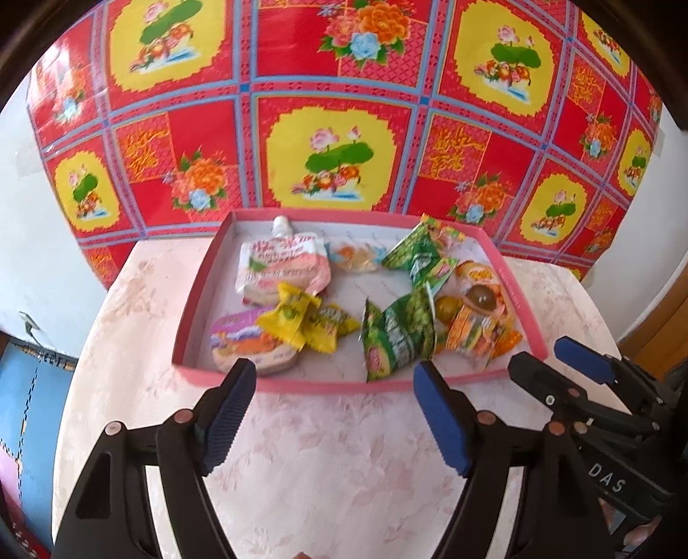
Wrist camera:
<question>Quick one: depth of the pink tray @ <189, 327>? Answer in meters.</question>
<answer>0.163m</answer>
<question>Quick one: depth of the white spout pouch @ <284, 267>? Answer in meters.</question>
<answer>0.192m</answer>
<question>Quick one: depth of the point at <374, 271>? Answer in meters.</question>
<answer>0.240m</answer>
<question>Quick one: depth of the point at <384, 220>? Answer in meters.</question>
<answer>0.260m</answer>
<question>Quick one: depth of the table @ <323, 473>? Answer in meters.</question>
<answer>0.130m</answer>
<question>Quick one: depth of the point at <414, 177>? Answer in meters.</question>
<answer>0.224m</answer>
